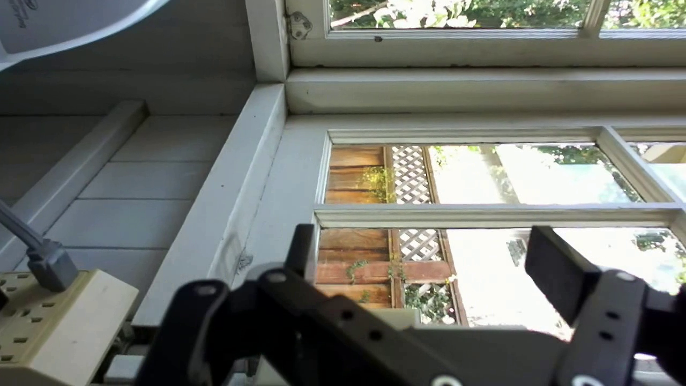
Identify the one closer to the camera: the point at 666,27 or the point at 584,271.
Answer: the point at 584,271
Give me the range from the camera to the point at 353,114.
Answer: approx. 0.630 metres
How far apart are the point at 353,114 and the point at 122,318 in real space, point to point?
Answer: approx. 0.440 metres
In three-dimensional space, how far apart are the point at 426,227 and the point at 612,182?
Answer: approx. 0.266 metres
